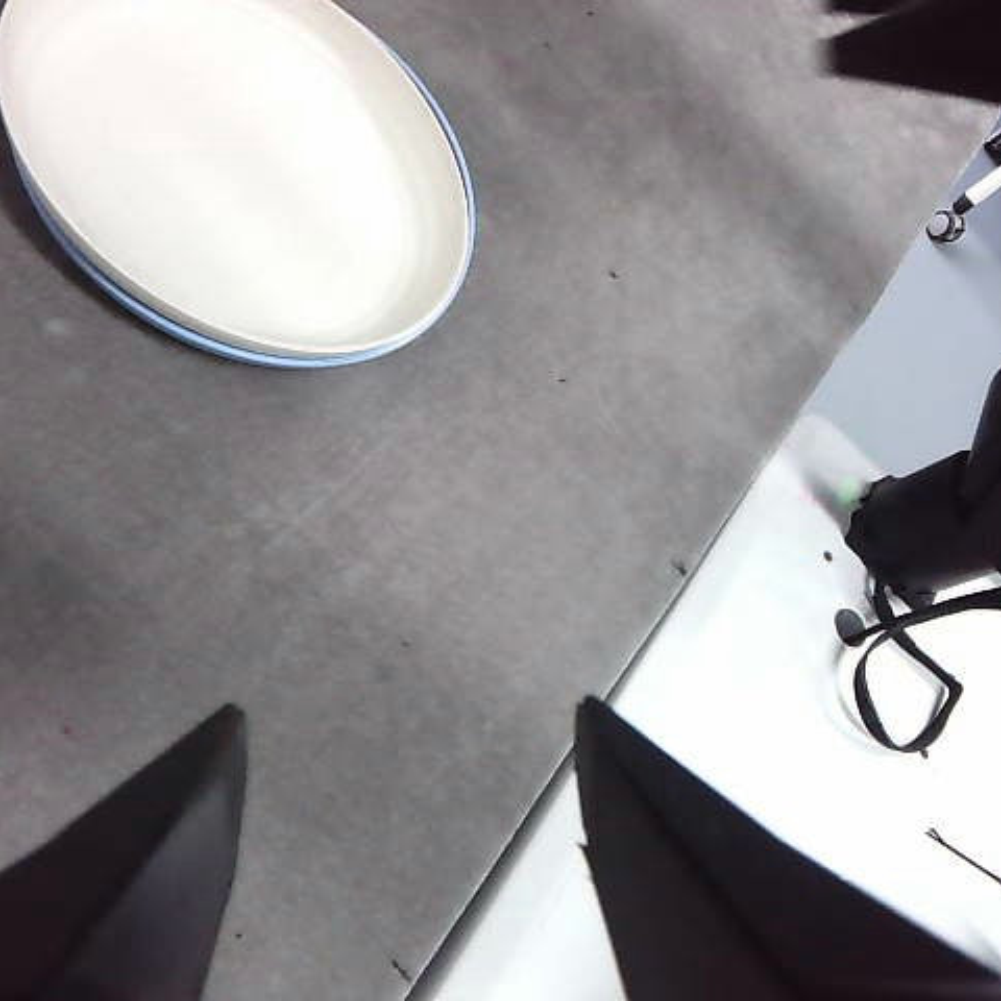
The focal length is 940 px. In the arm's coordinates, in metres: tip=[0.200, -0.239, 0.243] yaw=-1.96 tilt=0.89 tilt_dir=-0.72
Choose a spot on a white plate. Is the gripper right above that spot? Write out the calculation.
White plate: at (238, 157)
Spot straight below the gripper: (160, 882)
Gap right in the image ≈ -0.004 m
Gap up in the image ≈ 0.294 m
Image right, in the arm's axes = (cos(yaw), sin(yaw)) = (cos(-1.96), sin(-1.96)) = (-0.379, -0.925)
Image up, in the arm's axes = (-sin(yaw), cos(yaw)) = (0.925, -0.379)
Move = gap right × image right + gap up × image up = -0.004 × (-0.379, -0.925) + 0.294 × (0.925, -0.379) = (0.273, -0.108) m
Goal = tip + move = (0.200, -0.239) + (0.273, -0.108) = (0.473, -0.347) m
Distance to move = √(0.273² + (-0.108)²) = 0.294 m
Lined up (within 0.02 m)? 0.294 ≥ 0.02, so no
